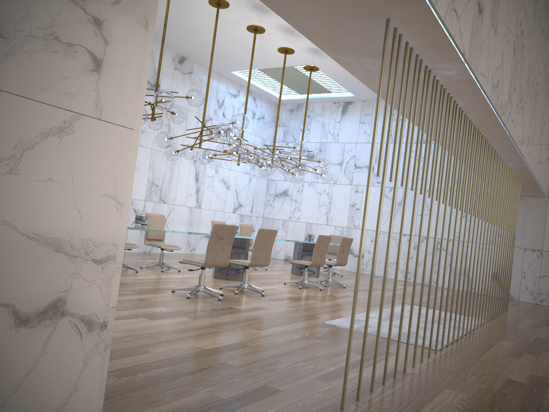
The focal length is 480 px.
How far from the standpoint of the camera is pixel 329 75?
39.6 feet

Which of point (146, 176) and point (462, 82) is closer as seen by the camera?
point (462, 82)

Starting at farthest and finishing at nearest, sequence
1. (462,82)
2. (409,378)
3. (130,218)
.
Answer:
(130,218)
(462,82)
(409,378)

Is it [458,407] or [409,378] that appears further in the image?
[409,378]

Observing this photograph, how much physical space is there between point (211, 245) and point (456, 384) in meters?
3.41

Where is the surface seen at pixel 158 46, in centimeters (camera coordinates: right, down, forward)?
(-277, -379, 1133)

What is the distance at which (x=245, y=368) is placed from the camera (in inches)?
138

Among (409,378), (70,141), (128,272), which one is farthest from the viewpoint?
(128,272)

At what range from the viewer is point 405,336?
535 cm

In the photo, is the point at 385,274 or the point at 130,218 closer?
the point at 385,274

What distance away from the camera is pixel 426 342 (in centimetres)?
512

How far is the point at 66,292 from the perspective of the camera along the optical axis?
3.25 feet

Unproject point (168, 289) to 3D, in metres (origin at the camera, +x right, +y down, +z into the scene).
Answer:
(-1.46, 1.15, 6.54)

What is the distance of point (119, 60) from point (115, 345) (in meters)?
3.07

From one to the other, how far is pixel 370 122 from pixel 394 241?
3.52m

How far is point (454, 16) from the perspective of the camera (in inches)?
128

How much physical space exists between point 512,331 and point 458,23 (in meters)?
4.99

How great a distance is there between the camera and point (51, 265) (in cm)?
96

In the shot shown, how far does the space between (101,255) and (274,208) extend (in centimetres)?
1428

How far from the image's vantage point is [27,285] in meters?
0.92

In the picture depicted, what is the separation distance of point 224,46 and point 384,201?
5.99m

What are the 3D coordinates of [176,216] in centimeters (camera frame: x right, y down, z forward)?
(-253, 27, 1229)

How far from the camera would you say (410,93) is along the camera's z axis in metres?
4.63
